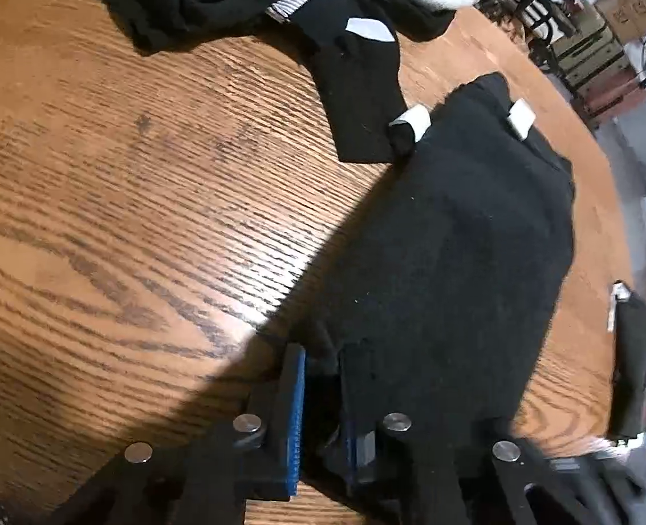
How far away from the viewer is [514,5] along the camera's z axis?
1.383 metres

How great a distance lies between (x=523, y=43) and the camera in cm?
154.7

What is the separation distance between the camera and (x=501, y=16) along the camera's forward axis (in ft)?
4.812

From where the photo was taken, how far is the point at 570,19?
146.0 centimetres

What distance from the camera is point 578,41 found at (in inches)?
61.09

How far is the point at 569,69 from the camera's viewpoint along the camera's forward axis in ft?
5.875

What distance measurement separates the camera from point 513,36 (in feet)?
5.048
